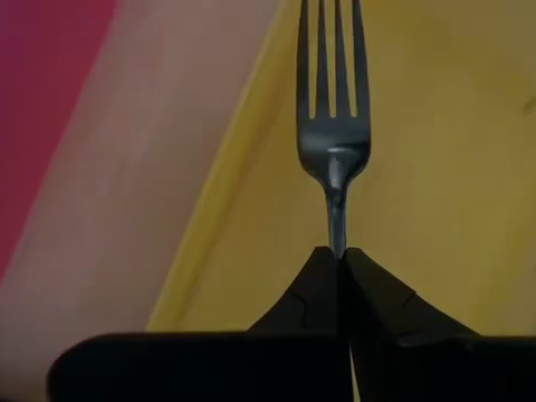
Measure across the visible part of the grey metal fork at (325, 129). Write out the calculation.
Actual size ≈ 2.2 cm
Opposite edges: (296, 129), (370, 129)
Size in the image = 370 − 296 = 74 px
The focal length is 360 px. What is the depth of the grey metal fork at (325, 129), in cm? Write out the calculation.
Depth = focal length × actual size / size in the image = 360 × 2.2 / 74 = 10.7 cm
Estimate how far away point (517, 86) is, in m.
0.200
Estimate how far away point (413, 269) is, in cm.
19.9
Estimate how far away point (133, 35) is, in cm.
15.4
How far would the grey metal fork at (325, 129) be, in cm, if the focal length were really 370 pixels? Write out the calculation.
Depth = focal length × actual size / size in the image = 370 × 2.2 / 74 = 11.0 cm
